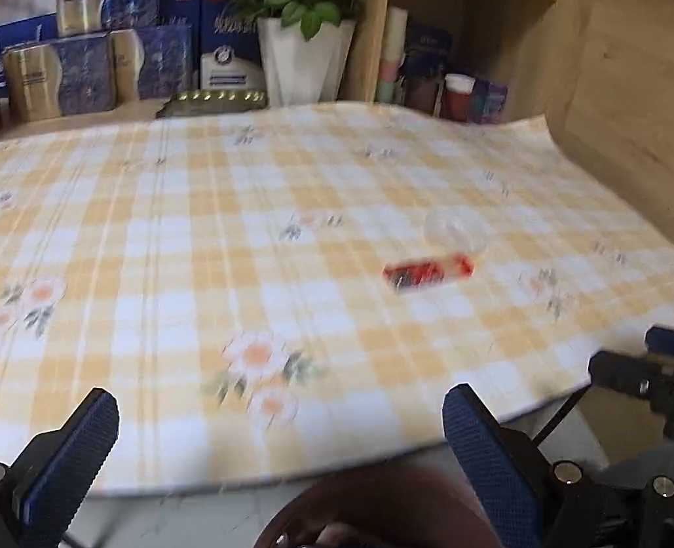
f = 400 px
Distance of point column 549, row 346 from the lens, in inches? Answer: 11.6
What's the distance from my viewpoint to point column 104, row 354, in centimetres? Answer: 21.9
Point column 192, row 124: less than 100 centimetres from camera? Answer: yes
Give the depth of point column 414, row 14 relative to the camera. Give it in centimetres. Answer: 89.9
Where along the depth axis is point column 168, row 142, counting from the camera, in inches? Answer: 19.1
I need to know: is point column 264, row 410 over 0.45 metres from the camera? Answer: no
